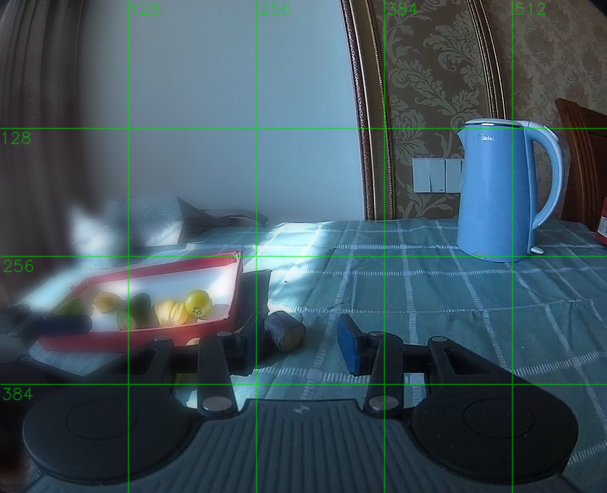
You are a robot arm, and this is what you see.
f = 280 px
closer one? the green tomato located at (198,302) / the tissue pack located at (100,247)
the green tomato
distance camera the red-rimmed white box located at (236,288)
35.4 cm
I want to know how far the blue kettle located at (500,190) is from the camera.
36.1 cm
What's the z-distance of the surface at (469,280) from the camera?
35.2 cm
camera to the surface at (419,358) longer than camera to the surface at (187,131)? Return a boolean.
false
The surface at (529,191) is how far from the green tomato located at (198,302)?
52.1 cm
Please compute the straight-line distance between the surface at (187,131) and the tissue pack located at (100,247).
52.2 cm
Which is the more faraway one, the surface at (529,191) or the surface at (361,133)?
the surface at (361,133)
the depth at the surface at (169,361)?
7.3 cm
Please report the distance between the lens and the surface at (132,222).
64.8 cm
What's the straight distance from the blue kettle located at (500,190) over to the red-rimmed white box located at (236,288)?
42.5 cm
